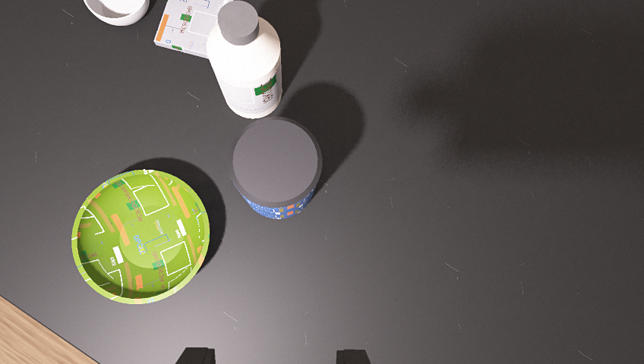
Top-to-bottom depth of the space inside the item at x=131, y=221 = 0.029 meters
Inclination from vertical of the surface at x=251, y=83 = 1°
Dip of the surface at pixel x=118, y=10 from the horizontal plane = 0°
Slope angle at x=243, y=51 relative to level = 58°
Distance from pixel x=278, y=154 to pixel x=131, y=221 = 0.184 meters
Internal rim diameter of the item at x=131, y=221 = 0.113 meters
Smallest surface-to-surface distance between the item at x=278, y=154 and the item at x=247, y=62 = 0.036 meters
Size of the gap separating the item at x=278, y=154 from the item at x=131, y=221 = 0.036 meters
